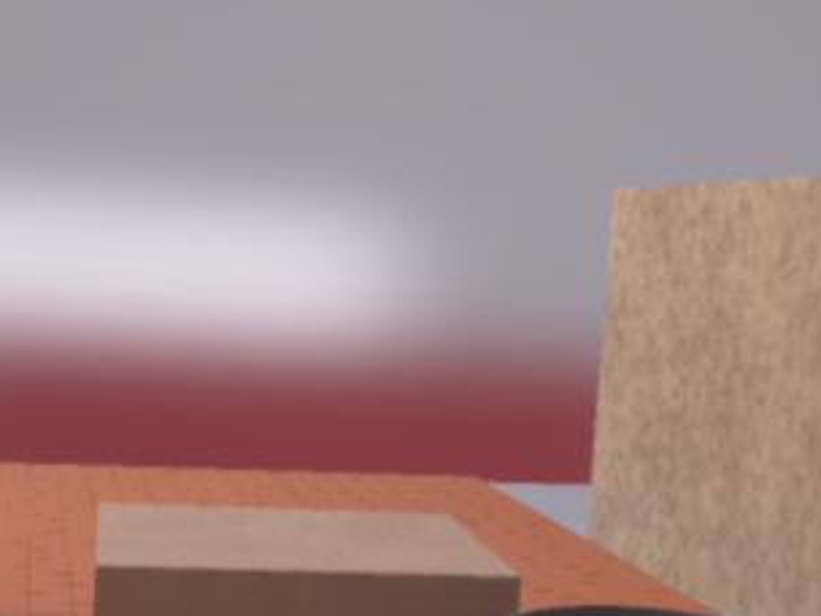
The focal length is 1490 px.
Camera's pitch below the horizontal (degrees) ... 2 degrees
